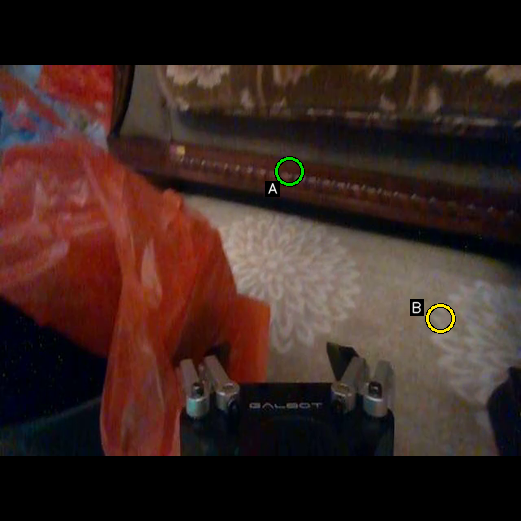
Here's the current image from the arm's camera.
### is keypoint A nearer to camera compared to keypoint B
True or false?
False

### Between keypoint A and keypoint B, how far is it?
46.5 centimeters

